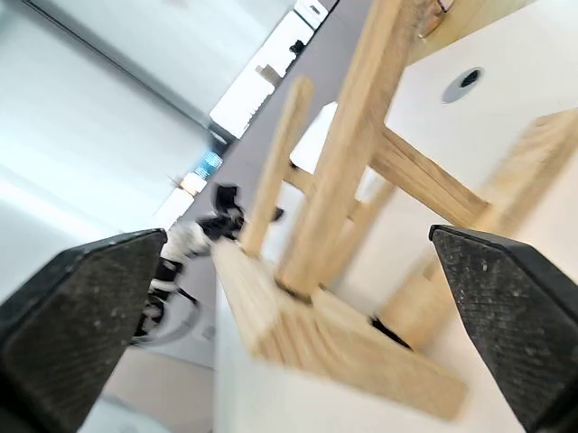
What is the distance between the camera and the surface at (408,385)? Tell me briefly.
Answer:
Close to 14.8 cm.
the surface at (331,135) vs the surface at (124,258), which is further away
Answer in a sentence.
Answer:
I'd go with the surface at (331,135).
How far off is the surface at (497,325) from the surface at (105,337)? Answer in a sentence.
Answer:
It's about 9.5 cm.
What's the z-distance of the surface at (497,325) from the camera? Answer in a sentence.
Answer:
The surface at (497,325) sits about 6.7 cm away.
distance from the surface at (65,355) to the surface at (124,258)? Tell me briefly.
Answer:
2.8 cm or so.
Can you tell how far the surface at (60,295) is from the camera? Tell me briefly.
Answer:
Depth: 5.3 cm.
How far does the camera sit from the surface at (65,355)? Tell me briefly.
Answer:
5.3 cm.
